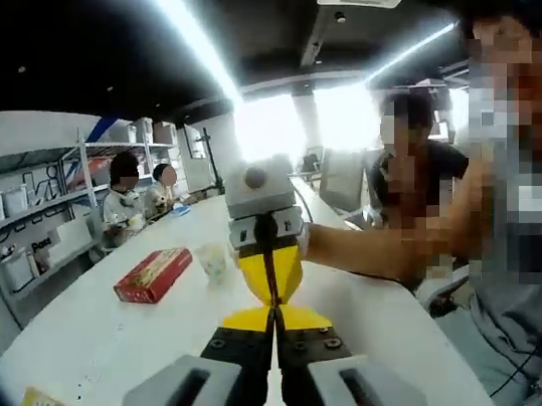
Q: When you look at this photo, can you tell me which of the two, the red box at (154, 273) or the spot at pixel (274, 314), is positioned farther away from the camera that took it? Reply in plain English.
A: Seen from the camera, of the red box at (154, 273) and the spot at pixel (274, 314) the further one is the red box at (154, 273).
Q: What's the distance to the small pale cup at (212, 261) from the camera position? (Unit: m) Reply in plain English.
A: From the viewpoint of this photo, the small pale cup at (212, 261) is 0.47 meters away.
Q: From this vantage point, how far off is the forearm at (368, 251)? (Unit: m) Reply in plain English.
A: From where the picture was taken, the forearm at (368, 251) is about 0.34 meters away.
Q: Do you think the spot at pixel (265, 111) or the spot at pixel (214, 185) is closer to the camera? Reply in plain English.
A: Looking at the spot at pixel (265, 111) and the spot at pixel (214, 185), what sits nearer the lens is the spot at pixel (214, 185).
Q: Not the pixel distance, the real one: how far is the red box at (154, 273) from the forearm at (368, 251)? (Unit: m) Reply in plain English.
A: Between the red box at (154, 273) and the forearm at (368, 251), the distance is 0.51 meters.
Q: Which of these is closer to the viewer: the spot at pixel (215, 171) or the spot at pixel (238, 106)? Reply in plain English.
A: Of the spot at pixel (238, 106) and the spot at pixel (215, 171), the one nearer the lens is the spot at pixel (215, 171).
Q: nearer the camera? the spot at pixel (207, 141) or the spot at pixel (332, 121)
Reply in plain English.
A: Comparing the spot at pixel (207, 141) with the spot at pixel (332, 121), the nearer to the camera is the spot at pixel (207, 141).
